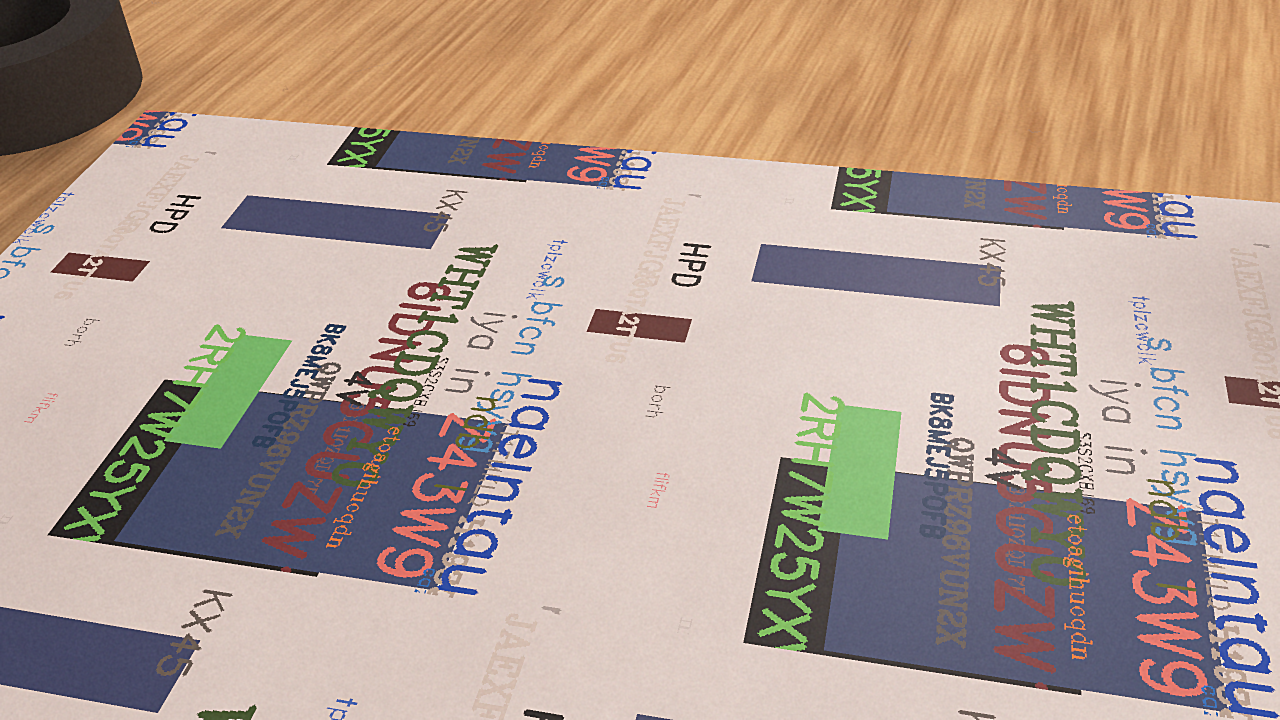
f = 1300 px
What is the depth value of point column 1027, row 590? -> 16.1 centimetres.
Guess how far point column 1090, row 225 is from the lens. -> 22.0 centimetres.
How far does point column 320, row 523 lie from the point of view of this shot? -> 17.5 centimetres.
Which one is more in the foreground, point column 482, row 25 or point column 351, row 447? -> Point column 351, row 447.
